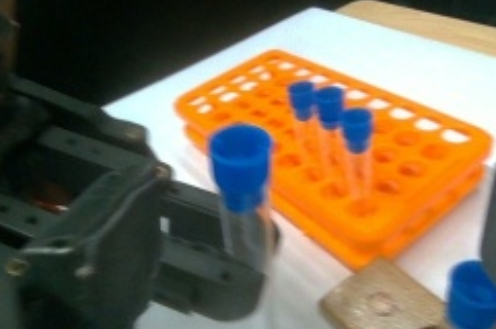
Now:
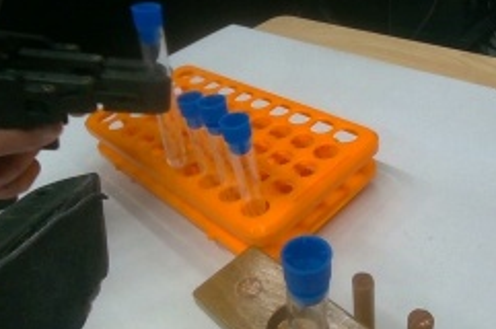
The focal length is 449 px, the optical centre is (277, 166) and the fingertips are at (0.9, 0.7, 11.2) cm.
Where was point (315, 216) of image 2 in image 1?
[420, 221]
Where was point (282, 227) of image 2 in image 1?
[391, 231]
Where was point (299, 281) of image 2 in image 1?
[471, 313]
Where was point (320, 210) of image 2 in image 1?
[425, 215]
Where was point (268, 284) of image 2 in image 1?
[403, 303]
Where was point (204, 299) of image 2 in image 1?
[332, 312]
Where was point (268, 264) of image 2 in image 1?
[400, 280]
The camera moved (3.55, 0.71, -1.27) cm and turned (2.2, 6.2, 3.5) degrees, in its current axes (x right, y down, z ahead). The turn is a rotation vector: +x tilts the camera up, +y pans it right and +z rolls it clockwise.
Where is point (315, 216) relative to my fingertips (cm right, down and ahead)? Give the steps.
In image 1: (420, 221)
Lens distortion: small
With the camera's turn undone = (420, 221) rotated by (-2.2, -6.2, -3.5) degrees = (372, 230)
Parallax in x = 372 − 315 = 57 px
Pixels from centre = 372 − 277 = 95 px
Depth = (focal length × move right − pixels from centre × move ahead) ÷ parallax = (449 × 3.55 − 95 × (-1.27)) ÷ 57 = (1593.95 − (-120.65)) ÷ 57 = 1714.6 ÷ 57 = 30.1 cm
Right of the camera = (x − centre x) × depth ÷ focal length = (315 − 277) × 30.1 ÷ 449 = 2.5 cm
Down from the camera = (y − centre y) × depth ÷ focal length = (216 − 166) × 30.1 ÷ 449 = 3.4 cm
Offset = (right, down, depth) − fingertips = (2.5, 3.4, 30.1) − (0.9, 0.7, 11.2) = (1.6, 2.7, 18.9) cm
Would the fingertips close on that exact spot? no
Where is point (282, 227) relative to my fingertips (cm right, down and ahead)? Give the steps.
In image 1: (391, 231)
Lens distortion: small
With the camera's turn undone = (391, 231) rotated by (-2.2, -6.2, -3.5) degrees = (345, 242)
Parallax in x = 345 − 282 = 63 px
Pixels from centre = 345 − 277 = 68 px
Depth = (focal length × move right − pixels from centre × move ahead) ÷ parallax = (449 × 3.55 − 68 × (-1.27)) ÷ 63 = (1593.95 − (-86.36)) ÷ 63 = 1680.31 ÷ 63 = 26.7 cm
Right of the camera = (x − centre x) × depth ÷ focal length = (282 − 277) × 26.7 ÷ 449 = 0.3 cm
Down from the camera = (y − centre y) × depth ÷ focal length = (227 − 166) × 26.7 ÷ 449 = 3.6 cm
Offset = (right, down, depth) − fingertips = (0.3, 3.6, 26.7) − (0.9, 0.7, 11.2) = (-0.6, 2.9, 15.5) cm
Would the fingertips close on that exact spot? no
